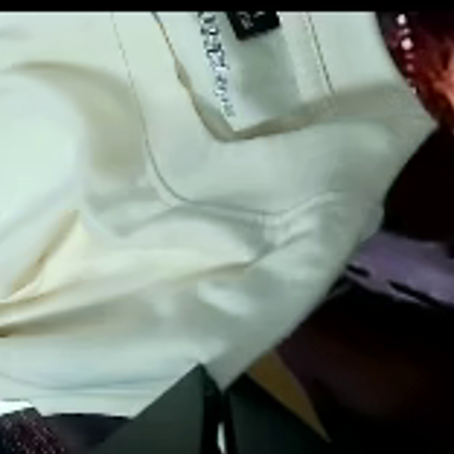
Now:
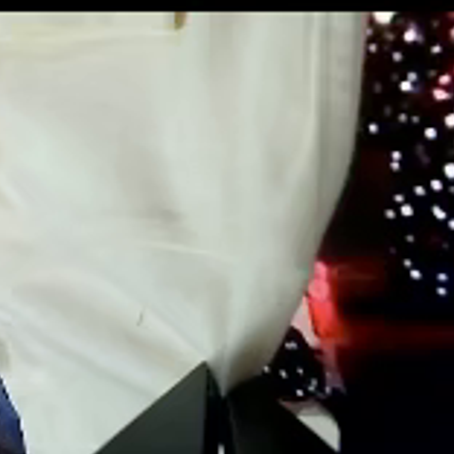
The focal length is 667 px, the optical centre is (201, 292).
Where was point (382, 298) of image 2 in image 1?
moved
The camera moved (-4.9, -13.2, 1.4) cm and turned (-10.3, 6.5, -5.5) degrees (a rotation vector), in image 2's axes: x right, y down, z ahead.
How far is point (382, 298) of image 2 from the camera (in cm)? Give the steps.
Match in image 1: it moved, so can't triangulate
Estimated depth ~ 20.1 cm
